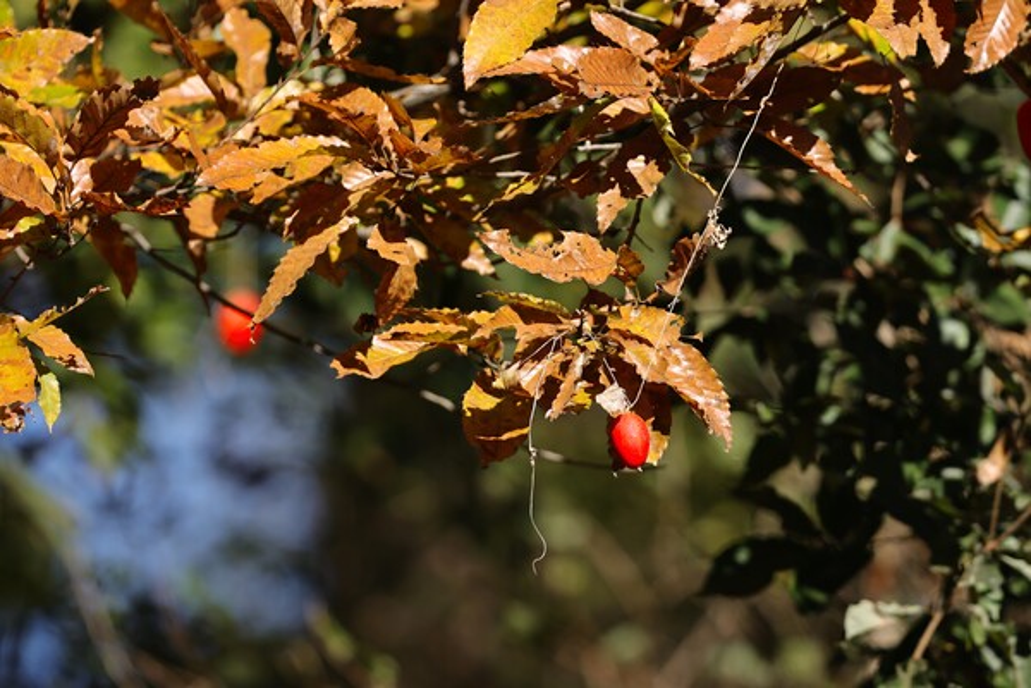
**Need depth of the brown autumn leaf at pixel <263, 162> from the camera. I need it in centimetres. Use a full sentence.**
Seen from the camera, the brown autumn leaf at pixel <263, 162> lies at a depth of 122.0 centimetres.

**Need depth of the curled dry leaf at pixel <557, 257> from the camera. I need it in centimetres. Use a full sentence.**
Seen from the camera, the curled dry leaf at pixel <557, 257> lies at a depth of 119.5 centimetres.

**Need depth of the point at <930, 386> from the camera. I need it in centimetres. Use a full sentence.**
Seen from the camera, the point at <930, 386> lies at a depth of 160.2 centimetres.

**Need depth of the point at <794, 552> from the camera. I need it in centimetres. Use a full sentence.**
Seen from the camera, the point at <794, 552> lies at a depth of 159.9 centimetres.

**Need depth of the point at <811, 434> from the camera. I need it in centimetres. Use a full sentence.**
Seen from the camera, the point at <811, 434> lies at a depth of 159.6 centimetres.

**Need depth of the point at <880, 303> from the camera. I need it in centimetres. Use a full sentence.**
Seen from the camera, the point at <880, 303> lies at a depth of 164.7 centimetres.

